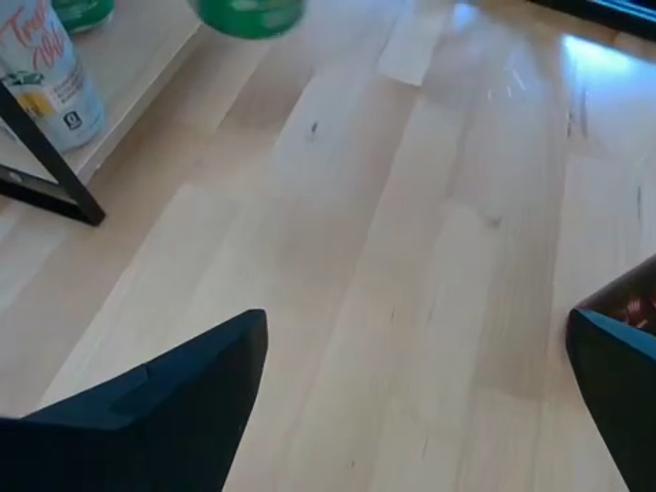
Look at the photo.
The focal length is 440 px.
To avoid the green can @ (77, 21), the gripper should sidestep right.
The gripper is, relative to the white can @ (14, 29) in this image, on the right.
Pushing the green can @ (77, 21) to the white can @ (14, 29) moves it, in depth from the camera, closer
